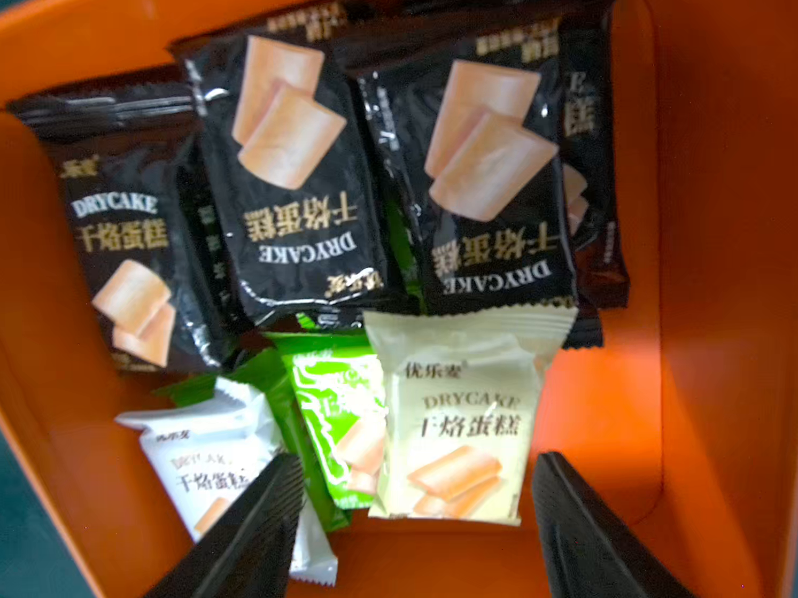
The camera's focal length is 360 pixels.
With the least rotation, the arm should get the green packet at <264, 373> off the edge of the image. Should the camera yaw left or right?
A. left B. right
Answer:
B
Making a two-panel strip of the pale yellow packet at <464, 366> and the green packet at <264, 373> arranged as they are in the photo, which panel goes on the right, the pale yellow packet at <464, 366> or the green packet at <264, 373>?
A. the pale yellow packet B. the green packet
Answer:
A
